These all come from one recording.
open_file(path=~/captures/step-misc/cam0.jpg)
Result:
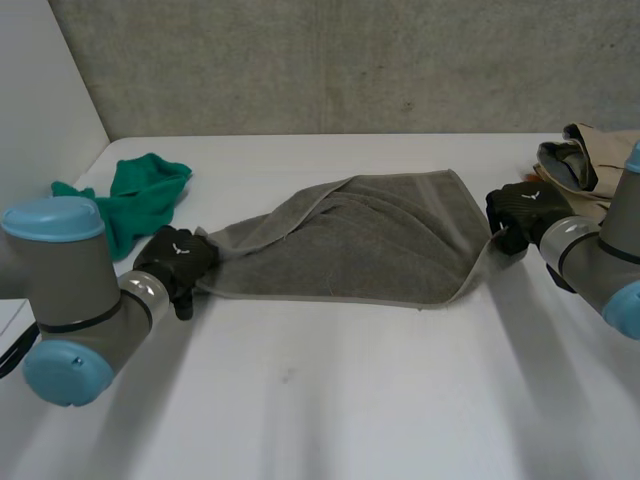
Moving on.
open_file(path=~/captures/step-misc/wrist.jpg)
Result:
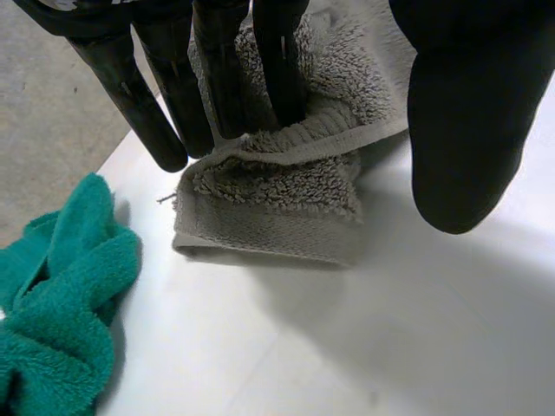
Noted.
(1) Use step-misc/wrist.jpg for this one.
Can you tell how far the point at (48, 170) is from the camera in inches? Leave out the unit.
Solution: 23.8
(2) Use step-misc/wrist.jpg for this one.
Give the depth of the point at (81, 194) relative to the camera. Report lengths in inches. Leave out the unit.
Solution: 13.4
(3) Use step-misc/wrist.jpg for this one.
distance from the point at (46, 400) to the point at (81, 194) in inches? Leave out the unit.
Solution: 7.9
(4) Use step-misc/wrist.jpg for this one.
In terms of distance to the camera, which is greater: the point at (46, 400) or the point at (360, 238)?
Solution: point at (46, 400)
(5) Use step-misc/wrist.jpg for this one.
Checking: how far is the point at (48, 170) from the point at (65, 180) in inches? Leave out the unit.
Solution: 1.3
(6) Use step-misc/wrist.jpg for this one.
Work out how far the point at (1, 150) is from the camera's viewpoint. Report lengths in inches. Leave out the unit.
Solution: 21.5
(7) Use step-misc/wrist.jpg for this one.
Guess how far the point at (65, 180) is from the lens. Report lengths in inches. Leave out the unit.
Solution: 24.7
